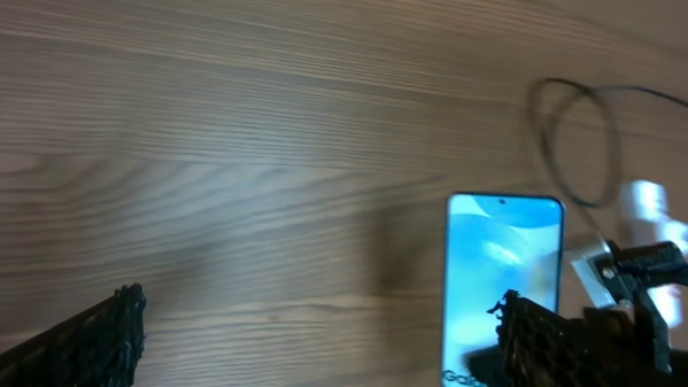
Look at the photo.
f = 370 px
How far off is the phone seen at (x=504, y=226) from the hand's fingertips?
=> 21.7 cm.
